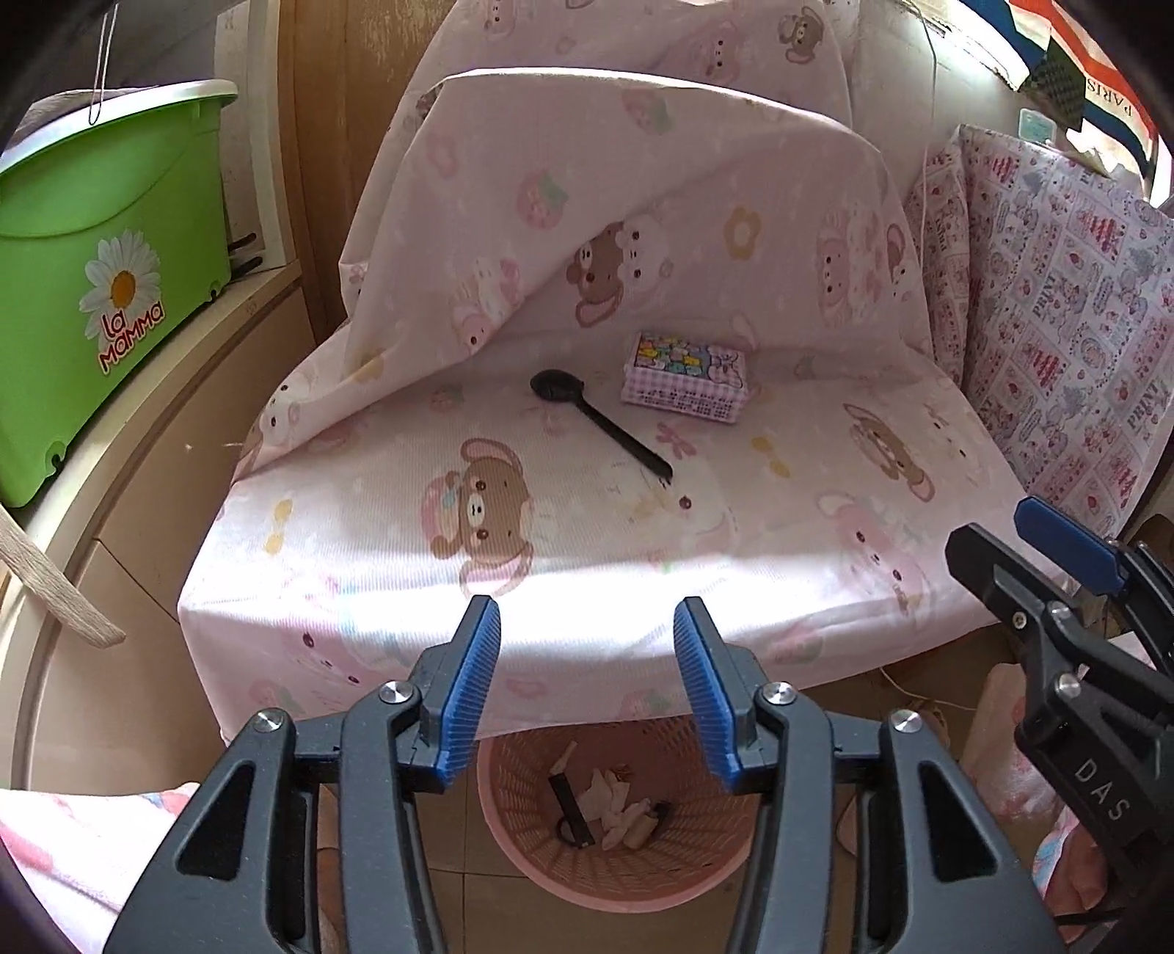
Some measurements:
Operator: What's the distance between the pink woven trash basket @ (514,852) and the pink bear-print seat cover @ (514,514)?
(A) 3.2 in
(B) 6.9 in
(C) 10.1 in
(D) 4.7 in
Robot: C
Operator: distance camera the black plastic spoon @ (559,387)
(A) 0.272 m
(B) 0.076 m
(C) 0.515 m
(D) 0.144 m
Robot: A
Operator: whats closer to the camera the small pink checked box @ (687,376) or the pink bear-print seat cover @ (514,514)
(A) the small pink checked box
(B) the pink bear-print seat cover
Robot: B
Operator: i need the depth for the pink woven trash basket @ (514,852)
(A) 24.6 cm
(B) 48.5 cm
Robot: A
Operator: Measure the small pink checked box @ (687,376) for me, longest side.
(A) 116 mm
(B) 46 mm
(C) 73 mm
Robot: C
